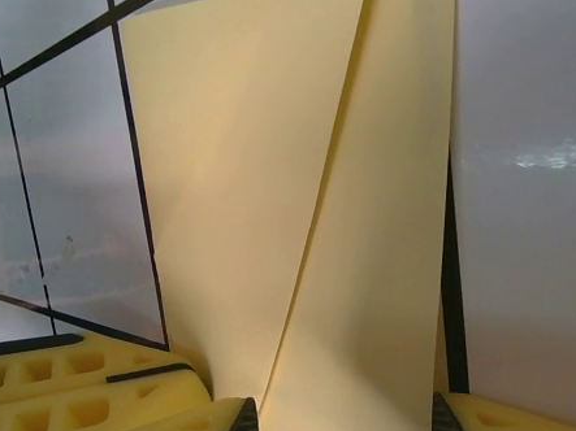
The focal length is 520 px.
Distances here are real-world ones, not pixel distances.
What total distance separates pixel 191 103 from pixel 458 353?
8.6cm

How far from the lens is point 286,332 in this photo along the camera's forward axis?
119 mm

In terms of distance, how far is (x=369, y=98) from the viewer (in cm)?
9.2

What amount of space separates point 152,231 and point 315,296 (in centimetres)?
6.6

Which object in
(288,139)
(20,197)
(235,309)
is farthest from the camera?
(20,197)

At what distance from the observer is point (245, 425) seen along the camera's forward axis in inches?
3.33

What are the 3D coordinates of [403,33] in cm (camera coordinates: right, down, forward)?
(1.9, -3.0, 8.4)

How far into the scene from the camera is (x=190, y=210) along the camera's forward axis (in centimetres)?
13.9

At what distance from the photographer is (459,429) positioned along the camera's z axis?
7.2 centimetres

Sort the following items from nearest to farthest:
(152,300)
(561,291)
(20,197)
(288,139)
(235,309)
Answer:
1. (561,291)
2. (288,139)
3. (235,309)
4. (152,300)
5. (20,197)

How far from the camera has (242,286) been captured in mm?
128

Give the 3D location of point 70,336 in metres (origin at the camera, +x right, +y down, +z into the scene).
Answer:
(-0.064, 0.036, 0.156)

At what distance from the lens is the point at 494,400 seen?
83 mm

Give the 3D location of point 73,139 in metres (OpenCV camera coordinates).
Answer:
(-0.074, -0.026, 0.184)

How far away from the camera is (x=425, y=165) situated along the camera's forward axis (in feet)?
0.28

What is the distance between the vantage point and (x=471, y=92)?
78 mm

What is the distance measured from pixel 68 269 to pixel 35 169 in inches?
1.69

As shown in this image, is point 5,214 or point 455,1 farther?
point 5,214

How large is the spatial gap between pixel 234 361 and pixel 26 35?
0.15 m

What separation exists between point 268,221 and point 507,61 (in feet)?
0.20

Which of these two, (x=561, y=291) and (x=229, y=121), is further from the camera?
(x=229, y=121)

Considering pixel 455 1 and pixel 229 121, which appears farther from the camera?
pixel 229 121

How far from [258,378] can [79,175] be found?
0.10 metres
